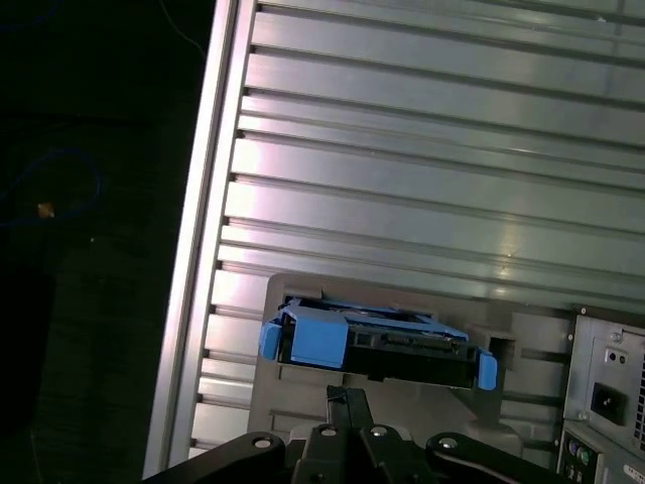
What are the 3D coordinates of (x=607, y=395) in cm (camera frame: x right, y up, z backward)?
(22.9, -12.0, -31.7)

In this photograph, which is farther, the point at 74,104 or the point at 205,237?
the point at 74,104

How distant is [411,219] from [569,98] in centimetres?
18.6

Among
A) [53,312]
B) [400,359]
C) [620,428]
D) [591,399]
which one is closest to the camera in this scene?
[400,359]

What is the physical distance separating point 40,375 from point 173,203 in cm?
62.5

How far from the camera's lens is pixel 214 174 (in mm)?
358

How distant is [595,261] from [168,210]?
3.487ft

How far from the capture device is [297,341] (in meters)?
0.20

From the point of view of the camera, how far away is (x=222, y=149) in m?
0.36

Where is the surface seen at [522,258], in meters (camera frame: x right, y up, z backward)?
(0.181, -0.011, -0.359)

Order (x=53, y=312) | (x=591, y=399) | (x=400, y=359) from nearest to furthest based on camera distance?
(x=400, y=359)
(x=591, y=399)
(x=53, y=312)

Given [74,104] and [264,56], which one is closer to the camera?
[264,56]

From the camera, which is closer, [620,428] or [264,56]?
[620,428]

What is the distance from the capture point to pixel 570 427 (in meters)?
0.34

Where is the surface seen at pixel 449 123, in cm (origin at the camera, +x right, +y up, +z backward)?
(11.6, 11.3, -36.2)

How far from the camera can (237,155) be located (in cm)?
35.9

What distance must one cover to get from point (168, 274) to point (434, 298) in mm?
964

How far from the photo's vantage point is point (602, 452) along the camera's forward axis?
0.30 meters

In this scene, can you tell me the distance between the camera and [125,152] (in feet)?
3.82

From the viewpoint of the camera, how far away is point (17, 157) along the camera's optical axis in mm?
1161

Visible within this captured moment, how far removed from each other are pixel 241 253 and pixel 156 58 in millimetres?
1081

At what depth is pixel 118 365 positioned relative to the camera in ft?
3.74

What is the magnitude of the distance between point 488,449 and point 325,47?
1.154 feet
